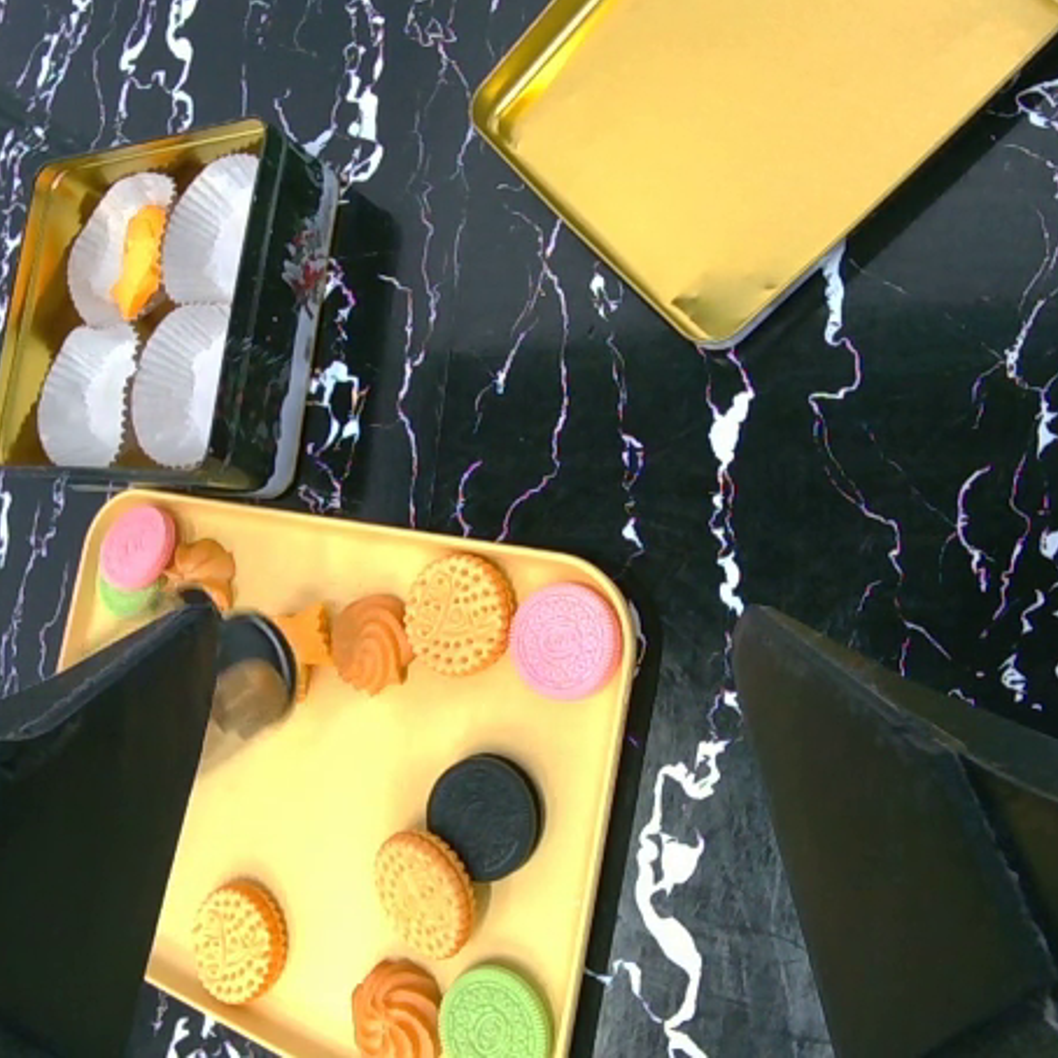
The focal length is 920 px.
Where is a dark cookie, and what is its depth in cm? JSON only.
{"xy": [485, 802], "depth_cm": 34.3}
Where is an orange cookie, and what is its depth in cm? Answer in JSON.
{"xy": [422, 889], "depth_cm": 34.0}
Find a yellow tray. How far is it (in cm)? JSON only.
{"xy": [294, 814], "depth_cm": 39.9}
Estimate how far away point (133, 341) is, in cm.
46.5
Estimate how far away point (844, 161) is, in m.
0.333
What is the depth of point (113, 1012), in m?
0.108
